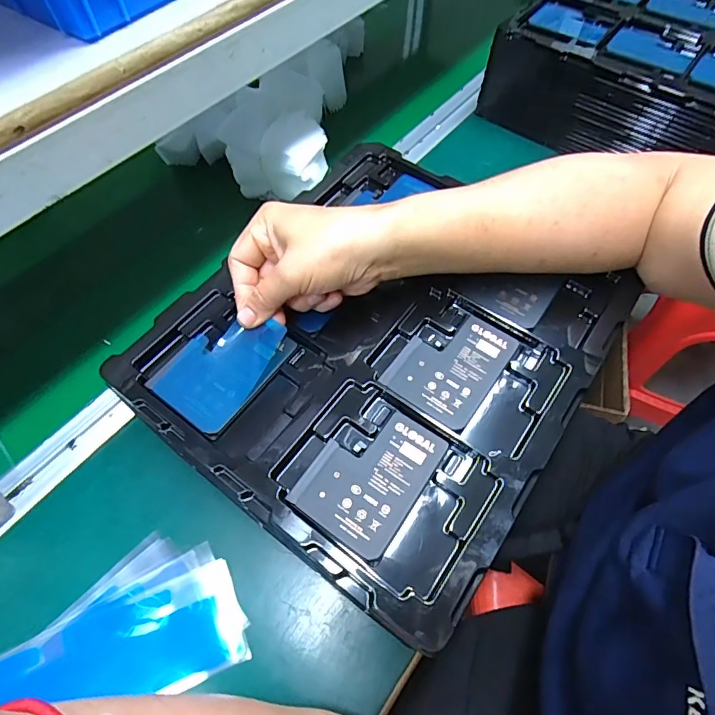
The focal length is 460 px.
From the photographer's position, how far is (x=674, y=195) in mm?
308

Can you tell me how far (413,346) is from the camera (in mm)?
337

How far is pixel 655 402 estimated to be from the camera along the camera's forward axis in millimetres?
1049

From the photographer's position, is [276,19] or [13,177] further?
[276,19]

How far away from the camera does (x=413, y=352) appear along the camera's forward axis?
33.4cm

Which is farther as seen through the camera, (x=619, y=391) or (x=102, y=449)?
(x=619, y=391)

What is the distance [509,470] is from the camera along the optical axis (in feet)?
0.930

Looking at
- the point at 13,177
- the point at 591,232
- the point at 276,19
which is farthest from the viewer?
the point at 276,19

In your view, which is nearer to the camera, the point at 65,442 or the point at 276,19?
the point at 276,19

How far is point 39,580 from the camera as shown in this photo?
13.55 inches

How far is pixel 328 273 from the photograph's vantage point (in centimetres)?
29.0

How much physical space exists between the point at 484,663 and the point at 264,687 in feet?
0.826

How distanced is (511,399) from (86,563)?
342mm

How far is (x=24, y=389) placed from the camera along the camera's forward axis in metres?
0.490

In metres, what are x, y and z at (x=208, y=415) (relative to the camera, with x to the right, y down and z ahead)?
(-0.101, 0.039, 0.309)

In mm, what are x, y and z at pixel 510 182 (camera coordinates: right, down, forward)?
(107, -123, 321)

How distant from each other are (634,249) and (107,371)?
38.2 centimetres

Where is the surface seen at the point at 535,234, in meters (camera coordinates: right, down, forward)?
(0.121, -0.084, 0.311)

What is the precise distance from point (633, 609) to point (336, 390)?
21.5 centimetres

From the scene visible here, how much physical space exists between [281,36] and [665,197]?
30.7 centimetres

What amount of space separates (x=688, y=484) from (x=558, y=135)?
1.578ft

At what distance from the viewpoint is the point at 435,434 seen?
0.991 ft

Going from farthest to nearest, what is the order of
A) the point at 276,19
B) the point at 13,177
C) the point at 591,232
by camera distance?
the point at 276,19 → the point at 591,232 → the point at 13,177
